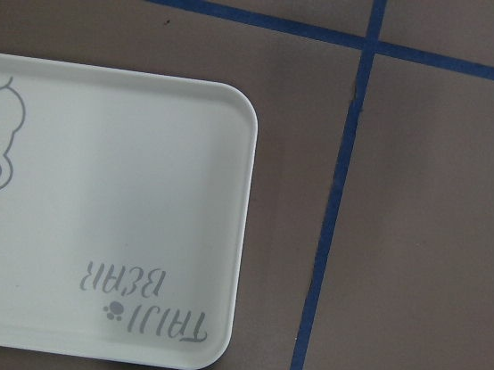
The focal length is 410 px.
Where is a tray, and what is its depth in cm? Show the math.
Position in the image: (122, 168)
Endpoints: (91, 356), (127, 71)
Size in the image = √((127 − 91)² + (356 − 71)²) = 287 px
Actual size ≈ 22.6 cm
Depth = focal length × actual size / size in the image = 410 × 22.6 / 287 = 32.3 cm
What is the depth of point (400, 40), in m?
0.326
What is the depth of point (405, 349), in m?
0.337
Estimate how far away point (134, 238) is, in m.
0.328
